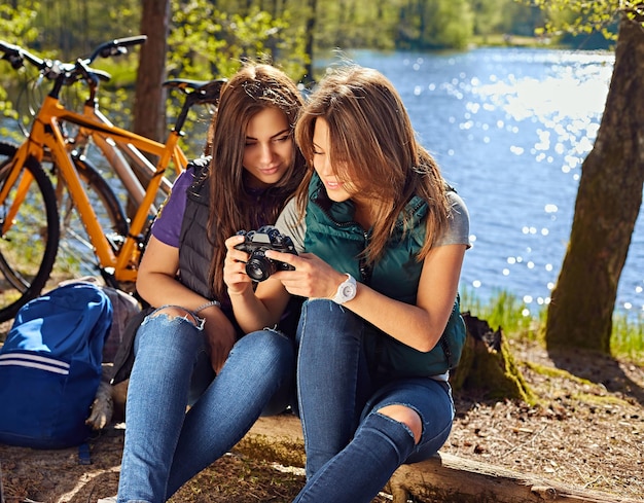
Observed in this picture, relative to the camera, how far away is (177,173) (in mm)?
3898

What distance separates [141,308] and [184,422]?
1383 mm

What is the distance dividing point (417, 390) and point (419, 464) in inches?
13.5

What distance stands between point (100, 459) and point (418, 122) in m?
17.6

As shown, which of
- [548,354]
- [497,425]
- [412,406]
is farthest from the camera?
[548,354]

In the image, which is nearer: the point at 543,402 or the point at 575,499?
the point at 575,499

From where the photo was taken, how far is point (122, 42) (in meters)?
4.01

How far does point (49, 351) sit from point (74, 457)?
0.34 m

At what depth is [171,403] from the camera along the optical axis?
7.50 feet

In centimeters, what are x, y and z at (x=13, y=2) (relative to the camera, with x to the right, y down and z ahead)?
(-451, -364, 1320)

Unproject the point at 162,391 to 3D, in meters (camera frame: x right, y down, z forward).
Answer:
(-0.41, 0.36, 2.30)

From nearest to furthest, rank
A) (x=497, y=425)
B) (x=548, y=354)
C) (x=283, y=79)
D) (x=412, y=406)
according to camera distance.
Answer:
(x=412, y=406) → (x=283, y=79) → (x=497, y=425) → (x=548, y=354)

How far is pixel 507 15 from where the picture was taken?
3578 cm

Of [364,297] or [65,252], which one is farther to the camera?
[65,252]

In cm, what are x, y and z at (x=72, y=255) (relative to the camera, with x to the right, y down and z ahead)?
(-139, 2, 503)

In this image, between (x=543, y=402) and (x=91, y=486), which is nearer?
(x=91, y=486)

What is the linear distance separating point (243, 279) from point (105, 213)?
187 centimetres

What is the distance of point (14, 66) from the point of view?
153 inches

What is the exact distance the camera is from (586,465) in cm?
301

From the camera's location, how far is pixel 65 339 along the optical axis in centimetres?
290

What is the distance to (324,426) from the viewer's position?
224 centimetres

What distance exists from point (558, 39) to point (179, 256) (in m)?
4.71

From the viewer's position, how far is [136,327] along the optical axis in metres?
2.58
